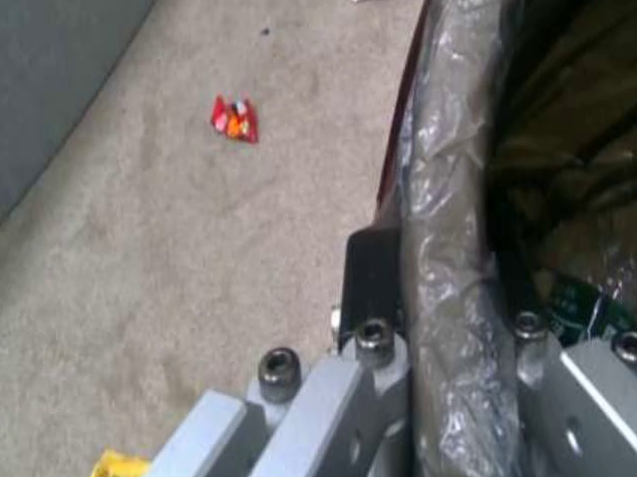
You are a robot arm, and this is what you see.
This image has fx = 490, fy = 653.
Compute the depth of the point at <101, 65> in camera coordinates. I need it in centimetres. Roughly is fine. Return JSON.
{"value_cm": 79}
Need depth of the point at <71, 174> from the camera. I need it in centimetres. Roughly is fine. Return JSON.
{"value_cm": 74}
Who's closer to the camera, the point at <174, 115> or the point at <599, 106>? Return JSON.
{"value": "point at <599, 106>"}
From the viewpoint of this shot, is the point at <219, 256> under 100 cm away? Return JSON.
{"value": true}
What's the camera depth reading for the point at <226, 250>, in centimetres? Roughly is fine. Return JSON.
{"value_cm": 65}
